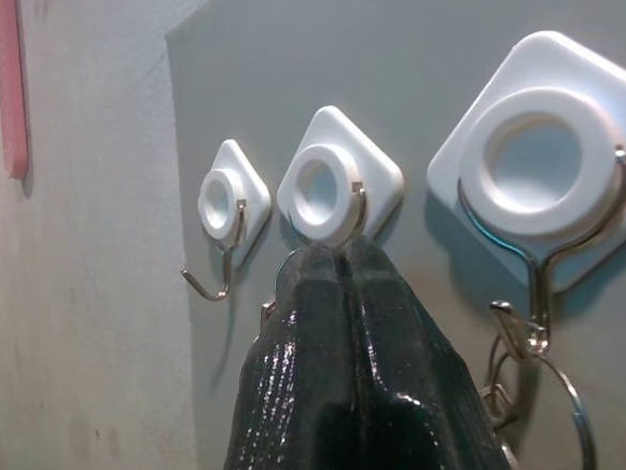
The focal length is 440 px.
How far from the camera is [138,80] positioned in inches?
10.91

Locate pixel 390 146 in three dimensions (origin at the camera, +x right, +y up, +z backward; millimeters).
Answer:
(22, 26, -126)

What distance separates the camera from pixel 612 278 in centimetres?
8.7

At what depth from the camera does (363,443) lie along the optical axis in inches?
2.39

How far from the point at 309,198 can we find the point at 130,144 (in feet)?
0.633

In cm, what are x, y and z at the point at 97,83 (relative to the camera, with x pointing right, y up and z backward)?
(-17.3, 12.1, -34.1)

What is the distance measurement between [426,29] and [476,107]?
30 millimetres

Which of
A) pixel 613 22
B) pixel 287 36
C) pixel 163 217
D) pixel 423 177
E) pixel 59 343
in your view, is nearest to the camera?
pixel 613 22

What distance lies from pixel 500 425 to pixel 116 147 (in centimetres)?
29.7

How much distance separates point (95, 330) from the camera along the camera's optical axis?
1.239ft

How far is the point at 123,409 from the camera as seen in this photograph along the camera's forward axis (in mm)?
330

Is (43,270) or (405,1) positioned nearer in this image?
(405,1)

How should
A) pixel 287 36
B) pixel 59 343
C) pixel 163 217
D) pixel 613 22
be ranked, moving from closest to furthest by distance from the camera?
pixel 613 22
pixel 287 36
pixel 163 217
pixel 59 343

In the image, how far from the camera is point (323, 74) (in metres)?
0.145

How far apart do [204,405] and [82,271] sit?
0.248 meters

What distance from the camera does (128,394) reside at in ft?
1.045

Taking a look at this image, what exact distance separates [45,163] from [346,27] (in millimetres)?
483

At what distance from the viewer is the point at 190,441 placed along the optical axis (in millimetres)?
238

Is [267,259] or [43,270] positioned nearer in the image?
[267,259]

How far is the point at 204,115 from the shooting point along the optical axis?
8.37 inches

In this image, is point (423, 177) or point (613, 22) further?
point (423, 177)

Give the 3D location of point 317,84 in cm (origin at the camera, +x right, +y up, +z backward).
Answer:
(0.1, 5.2, -14.8)
